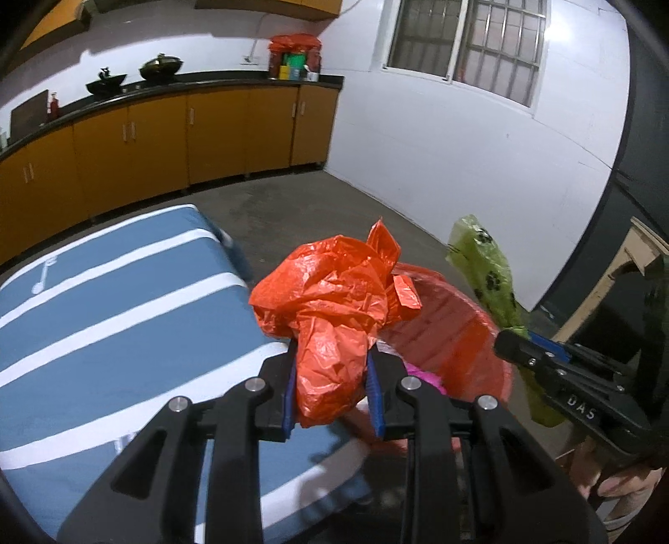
The crumpled red plastic bag at column 335, row 301 has a depth from the camera of 9.7 cm.
The spot at column 258, row 335 has a depth from the camera of 26.7 cm.
The spot at column 329, row 390 has a depth from the camera of 8.0 cm.
